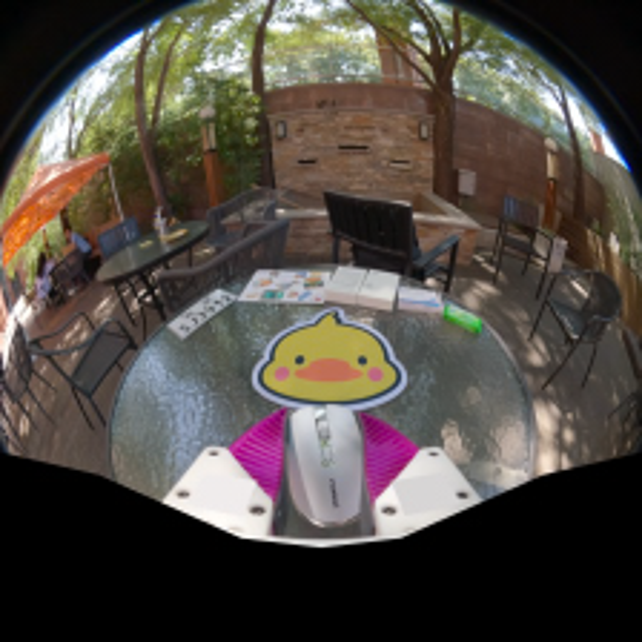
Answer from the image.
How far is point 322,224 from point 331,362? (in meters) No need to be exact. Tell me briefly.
Roughly 2.1 m.
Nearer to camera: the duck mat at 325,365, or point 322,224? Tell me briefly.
Going with the duck mat at 325,365.
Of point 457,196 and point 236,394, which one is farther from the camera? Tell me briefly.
I think point 457,196.
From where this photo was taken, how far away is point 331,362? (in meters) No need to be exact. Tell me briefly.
It's 0.4 m away.
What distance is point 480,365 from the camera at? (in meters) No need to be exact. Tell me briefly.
0.4 m.
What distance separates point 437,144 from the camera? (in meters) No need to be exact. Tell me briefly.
Point 437,144 sits about 2.9 m away.
